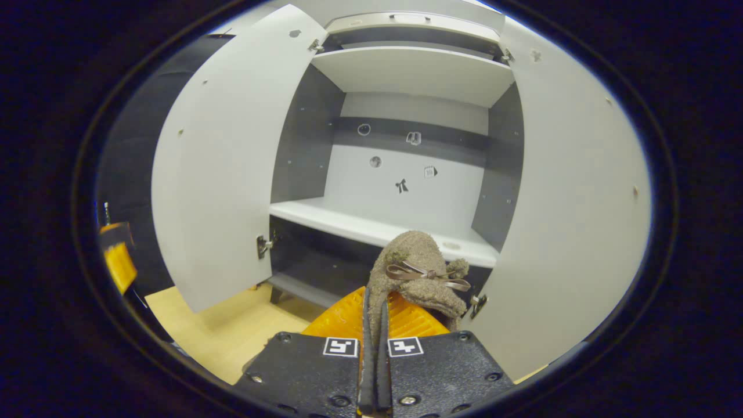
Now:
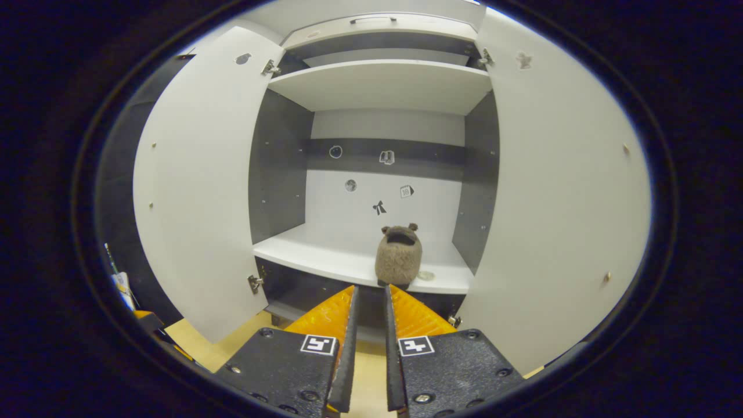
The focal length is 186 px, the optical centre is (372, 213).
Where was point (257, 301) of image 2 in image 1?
[261, 268]
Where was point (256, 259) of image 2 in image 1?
[271, 218]
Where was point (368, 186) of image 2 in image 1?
[393, 163]
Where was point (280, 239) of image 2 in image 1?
[299, 203]
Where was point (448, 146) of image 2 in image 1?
[473, 133]
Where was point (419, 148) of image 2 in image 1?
[445, 133]
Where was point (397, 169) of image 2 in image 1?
[423, 151]
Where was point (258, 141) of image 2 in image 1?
[294, 106]
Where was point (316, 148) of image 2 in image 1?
[345, 125]
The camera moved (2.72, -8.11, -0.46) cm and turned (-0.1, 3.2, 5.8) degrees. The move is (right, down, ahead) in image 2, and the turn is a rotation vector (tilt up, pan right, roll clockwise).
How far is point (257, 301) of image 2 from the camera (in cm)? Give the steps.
Same point in image 1: (261, 268)
Lens distortion: too large to triangulate
Estimated depth ≈ 35.2 cm
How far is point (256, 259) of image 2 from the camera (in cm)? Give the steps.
Same point in image 1: (271, 218)
Lens distortion: too large to triangulate
Estimated depth ≈ 36.6 cm
